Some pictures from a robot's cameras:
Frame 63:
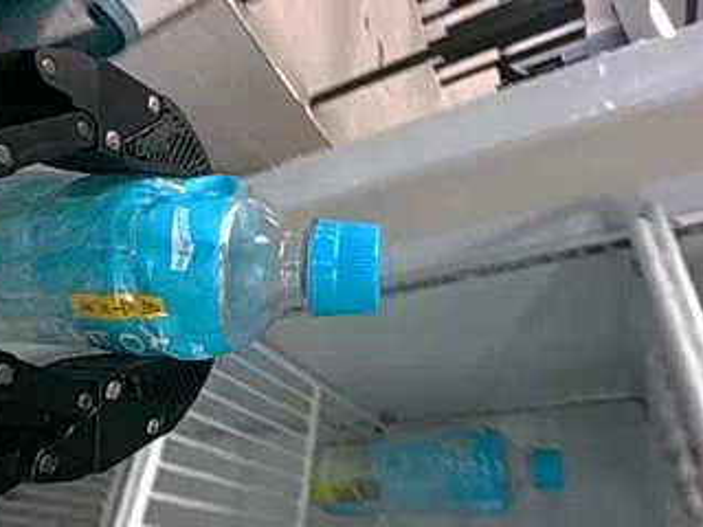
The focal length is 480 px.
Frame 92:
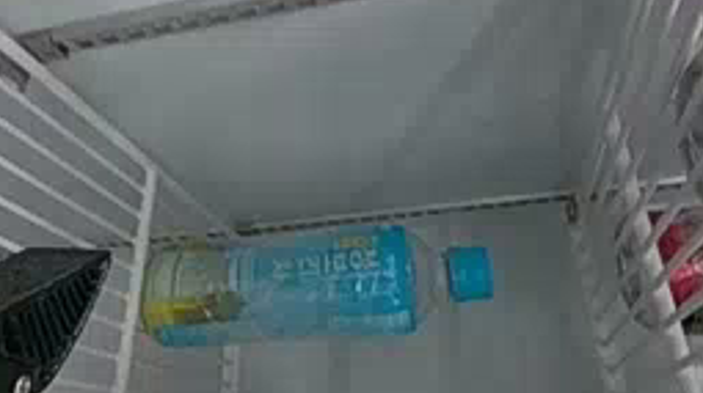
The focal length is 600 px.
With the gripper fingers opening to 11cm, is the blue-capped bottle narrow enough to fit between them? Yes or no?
Yes.

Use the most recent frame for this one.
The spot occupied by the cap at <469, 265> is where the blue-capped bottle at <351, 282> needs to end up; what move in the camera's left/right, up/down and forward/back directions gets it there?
6cm to the right, 1cm up, 0cm forward.

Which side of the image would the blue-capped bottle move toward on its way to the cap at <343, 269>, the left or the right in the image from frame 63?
Right.

